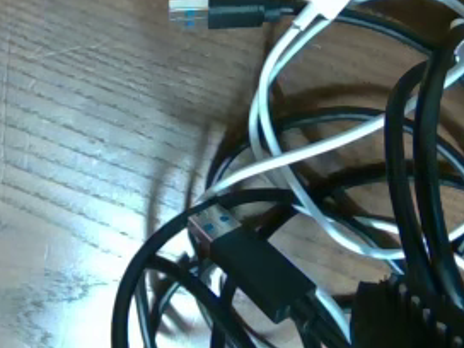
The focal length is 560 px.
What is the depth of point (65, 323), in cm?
22.0
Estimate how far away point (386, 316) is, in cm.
9.3
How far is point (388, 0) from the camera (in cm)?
17.9
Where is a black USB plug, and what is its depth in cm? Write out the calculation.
Pixel: (253, 263)
Opposite edges: (204, 212), (295, 304)
Span in the image = √((295 - 204)² + (304 - 212)²) = 129 px
Actual span ≈ 3.7 cm
Distance from the camera = focal length · actual span / span in the image = 560 · 3.7 / 129 = 16.1 cm
